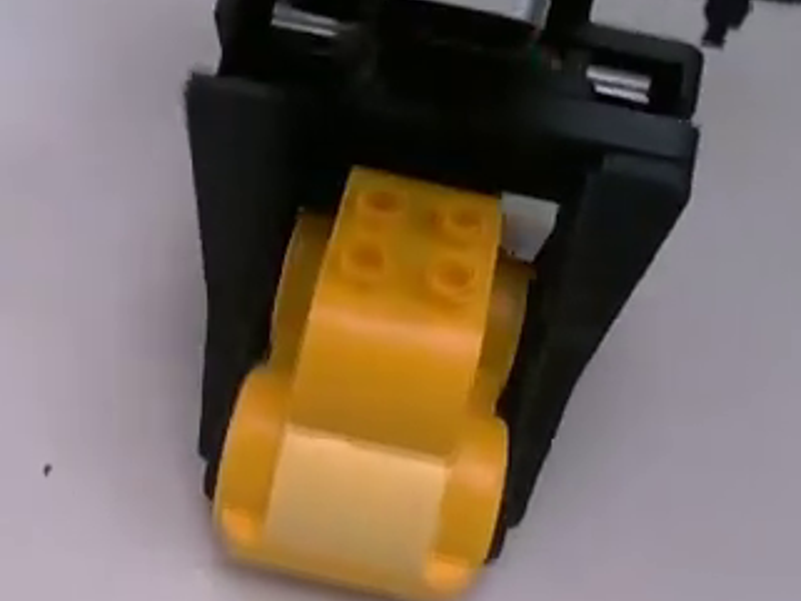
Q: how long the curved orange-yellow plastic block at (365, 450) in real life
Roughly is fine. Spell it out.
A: eight centimetres
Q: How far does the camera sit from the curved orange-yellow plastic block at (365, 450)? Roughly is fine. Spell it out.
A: nineteen centimetres
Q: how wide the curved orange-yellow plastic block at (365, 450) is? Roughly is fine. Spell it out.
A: five centimetres
